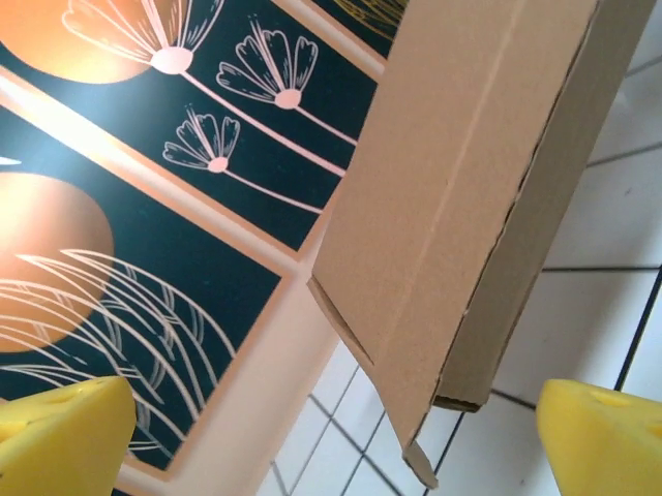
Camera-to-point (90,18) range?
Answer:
Around 54.9cm.
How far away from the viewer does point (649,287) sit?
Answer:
Around 22.9cm.
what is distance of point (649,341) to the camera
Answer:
Around 21.3cm.
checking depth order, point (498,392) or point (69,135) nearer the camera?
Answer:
Point (498,392).
